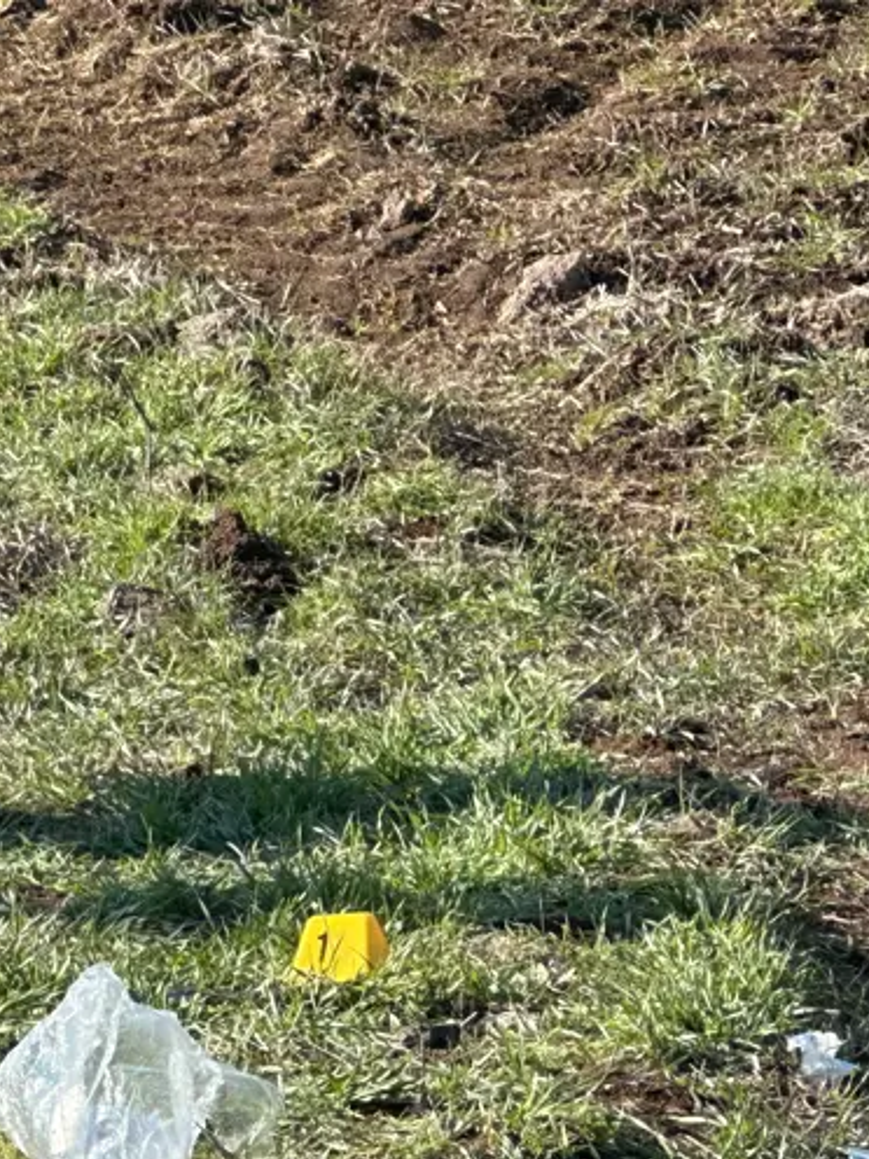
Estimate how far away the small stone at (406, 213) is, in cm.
1692.2
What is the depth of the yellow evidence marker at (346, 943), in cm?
937.5
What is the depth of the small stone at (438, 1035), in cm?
903.9
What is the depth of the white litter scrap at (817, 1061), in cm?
888.3
